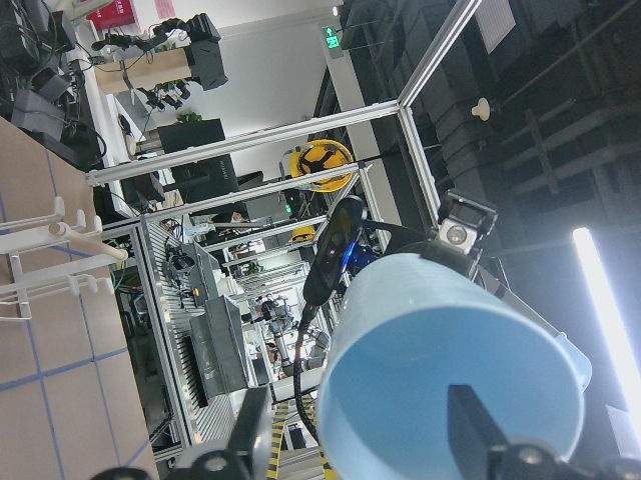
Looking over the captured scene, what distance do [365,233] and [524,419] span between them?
0.743 ft

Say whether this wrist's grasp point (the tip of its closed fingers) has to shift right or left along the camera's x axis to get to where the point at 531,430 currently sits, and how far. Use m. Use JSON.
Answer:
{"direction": "right", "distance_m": 0.063}

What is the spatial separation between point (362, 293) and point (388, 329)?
1.11 inches

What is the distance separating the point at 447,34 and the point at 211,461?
41.53 inches

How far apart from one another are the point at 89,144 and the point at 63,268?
24.79 inches

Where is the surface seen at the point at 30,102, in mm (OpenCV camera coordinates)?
(-633, -302, 1001)

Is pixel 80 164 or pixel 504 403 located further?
pixel 80 164

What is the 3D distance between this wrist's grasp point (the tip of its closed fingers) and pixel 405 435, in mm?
33

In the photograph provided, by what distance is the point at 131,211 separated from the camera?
1.91 metres

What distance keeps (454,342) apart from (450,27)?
0.94 m

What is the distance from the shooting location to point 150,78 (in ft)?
6.76

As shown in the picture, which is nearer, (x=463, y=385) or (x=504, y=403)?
(x=463, y=385)

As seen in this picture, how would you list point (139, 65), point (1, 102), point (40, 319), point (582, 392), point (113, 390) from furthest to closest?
1. point (139, 65)
2. point (113, 390)
3. point (1, 102)
4. point (40, 319)
5. point (582, 392)

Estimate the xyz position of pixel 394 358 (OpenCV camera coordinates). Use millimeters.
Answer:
(33, 54, 215)

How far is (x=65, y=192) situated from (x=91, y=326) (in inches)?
12.56

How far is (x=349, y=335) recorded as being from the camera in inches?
5.95

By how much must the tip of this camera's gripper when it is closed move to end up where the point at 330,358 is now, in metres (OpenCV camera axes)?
(-0.010, -0.017, 0.001)

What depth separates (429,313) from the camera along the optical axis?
0.672 feet

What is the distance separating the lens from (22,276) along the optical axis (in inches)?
29.79

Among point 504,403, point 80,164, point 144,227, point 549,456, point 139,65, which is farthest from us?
point 139,65

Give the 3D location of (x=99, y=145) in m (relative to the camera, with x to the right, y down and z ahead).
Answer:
(-0.624, -0.270, 1.296)

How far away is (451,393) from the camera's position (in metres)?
0.15

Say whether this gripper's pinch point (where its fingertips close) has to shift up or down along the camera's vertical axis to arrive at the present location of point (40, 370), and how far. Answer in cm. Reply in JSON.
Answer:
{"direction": "down", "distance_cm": 15.4}

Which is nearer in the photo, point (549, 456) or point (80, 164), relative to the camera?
point (549, 456)

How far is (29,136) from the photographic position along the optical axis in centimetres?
101.1

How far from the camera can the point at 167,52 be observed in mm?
2038

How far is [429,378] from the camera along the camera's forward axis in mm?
210
